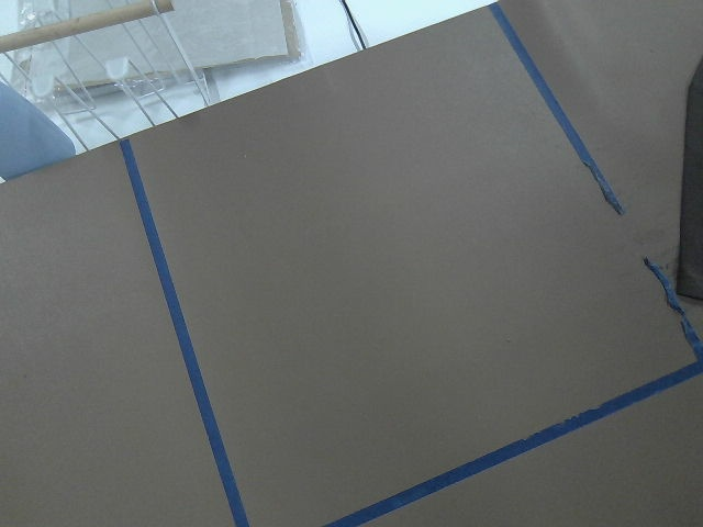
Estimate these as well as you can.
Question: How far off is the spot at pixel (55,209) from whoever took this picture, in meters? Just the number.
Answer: 0.48

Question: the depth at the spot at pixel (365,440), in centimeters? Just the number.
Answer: 42

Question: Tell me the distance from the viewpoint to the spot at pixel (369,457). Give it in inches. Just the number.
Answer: 16

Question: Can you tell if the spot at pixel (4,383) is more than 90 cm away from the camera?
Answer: No

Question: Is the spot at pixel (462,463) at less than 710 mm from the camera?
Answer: Yes

